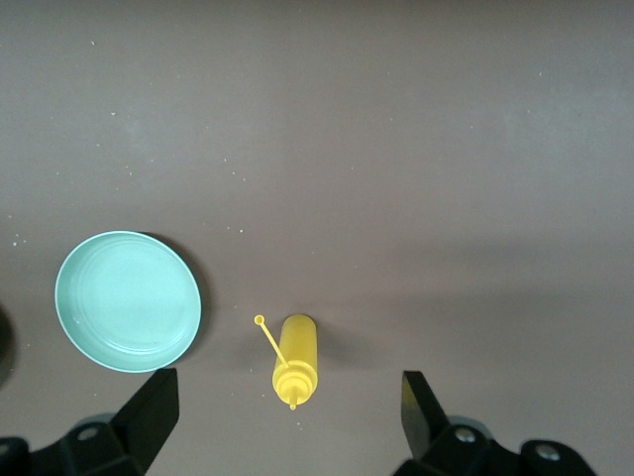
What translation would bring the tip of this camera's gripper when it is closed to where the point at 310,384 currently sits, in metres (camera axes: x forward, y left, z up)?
(0.222, -0.002, -0.086)

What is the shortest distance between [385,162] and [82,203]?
41.1cm

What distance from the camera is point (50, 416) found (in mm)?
571

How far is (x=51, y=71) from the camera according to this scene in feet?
1.61

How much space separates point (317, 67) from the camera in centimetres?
48.0

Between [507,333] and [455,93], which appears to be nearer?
[455,93]

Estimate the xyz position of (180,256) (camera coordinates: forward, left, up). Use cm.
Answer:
(52.5, 19.0, -2.3)

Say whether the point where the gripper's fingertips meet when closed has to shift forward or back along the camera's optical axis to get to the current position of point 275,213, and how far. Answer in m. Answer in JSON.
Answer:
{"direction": "forward", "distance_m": 0.347}

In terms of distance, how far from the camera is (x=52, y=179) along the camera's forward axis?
1.682 ft

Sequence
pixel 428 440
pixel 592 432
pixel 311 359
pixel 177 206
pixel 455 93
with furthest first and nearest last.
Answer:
1. pixel 592 432
2. pixel 177 206
3. pixel 455 93
4. pixel 311 359
5. pixel 428 440

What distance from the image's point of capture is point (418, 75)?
1.569 ft

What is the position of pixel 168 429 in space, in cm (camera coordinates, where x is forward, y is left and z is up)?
(13.9, 5.5, -6.9)

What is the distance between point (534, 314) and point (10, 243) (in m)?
0.73

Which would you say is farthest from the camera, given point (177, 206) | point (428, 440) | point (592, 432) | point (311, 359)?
point (592, 432)

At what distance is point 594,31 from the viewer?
0.47 metres

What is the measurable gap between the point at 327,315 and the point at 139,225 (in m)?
0.28

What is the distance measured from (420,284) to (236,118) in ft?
1.07

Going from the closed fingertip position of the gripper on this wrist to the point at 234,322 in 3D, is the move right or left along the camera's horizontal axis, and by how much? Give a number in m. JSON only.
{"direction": "left", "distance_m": 0.109}

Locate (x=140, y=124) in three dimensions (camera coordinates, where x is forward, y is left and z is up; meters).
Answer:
(0.497, 0.234, 0.150)

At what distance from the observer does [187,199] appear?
512 mm

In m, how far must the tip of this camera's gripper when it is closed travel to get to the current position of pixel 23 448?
0.09

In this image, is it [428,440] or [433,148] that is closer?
[428,440]

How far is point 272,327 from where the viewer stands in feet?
1.76

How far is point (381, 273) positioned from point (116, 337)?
1.263 ft

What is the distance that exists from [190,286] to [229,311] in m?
0.06

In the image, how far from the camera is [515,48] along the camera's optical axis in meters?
0.47

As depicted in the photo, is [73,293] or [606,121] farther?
[73,293]
